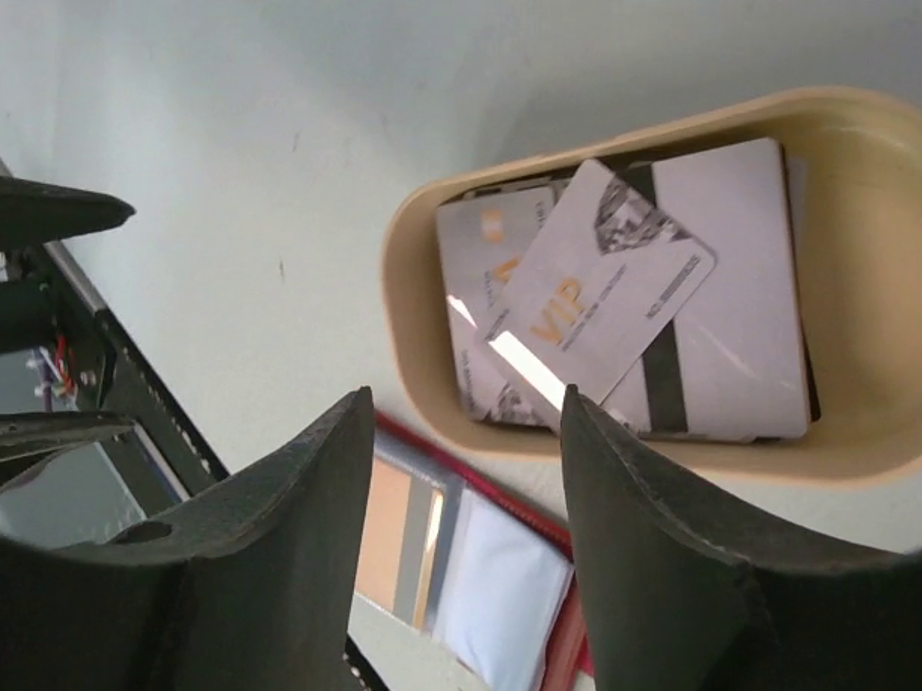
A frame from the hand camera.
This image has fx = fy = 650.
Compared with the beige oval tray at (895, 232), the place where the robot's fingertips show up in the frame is lower.
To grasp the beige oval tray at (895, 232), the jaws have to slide right.
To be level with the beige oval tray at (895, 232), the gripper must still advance 5.2cm.
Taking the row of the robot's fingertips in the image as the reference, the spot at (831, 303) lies above it.
